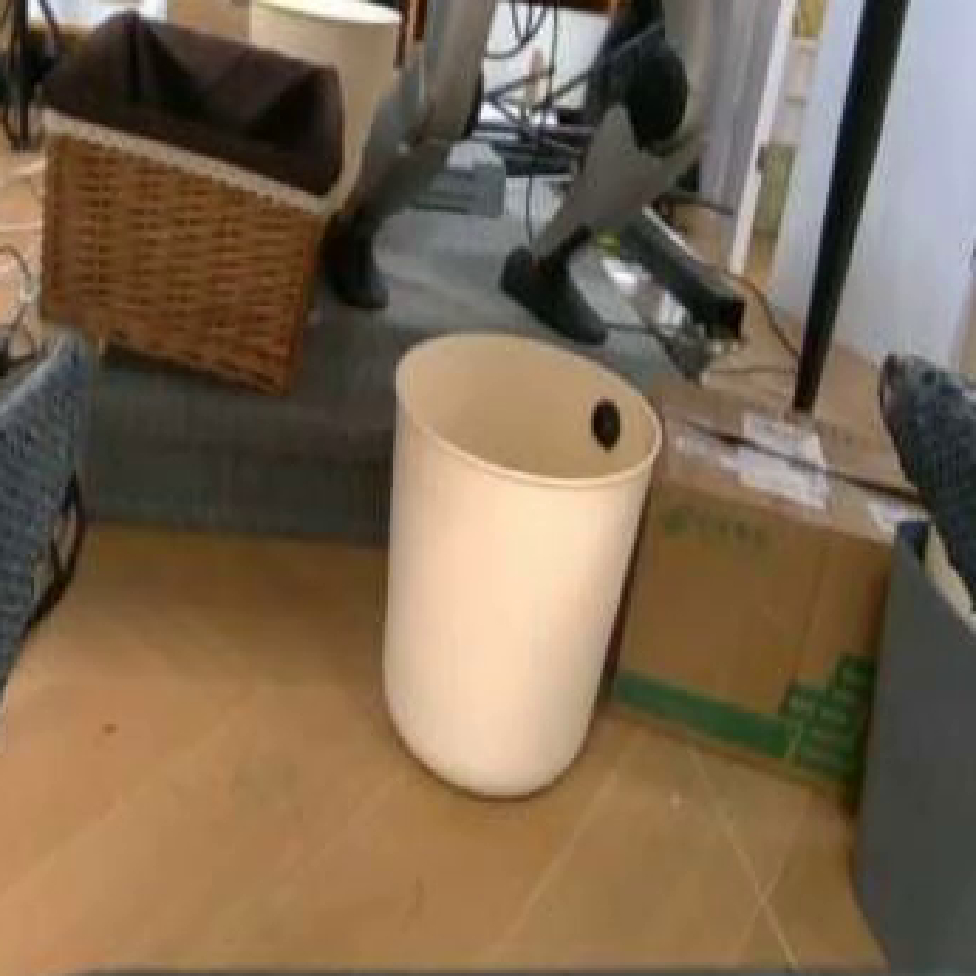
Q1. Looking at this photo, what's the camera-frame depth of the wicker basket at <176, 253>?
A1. The distance between the lens and the wicker basket at <176, 253> is 0.999m.

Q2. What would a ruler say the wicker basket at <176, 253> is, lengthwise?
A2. The real-world length of the wicker basket at <176, 253> comes to approximately 0.290m.

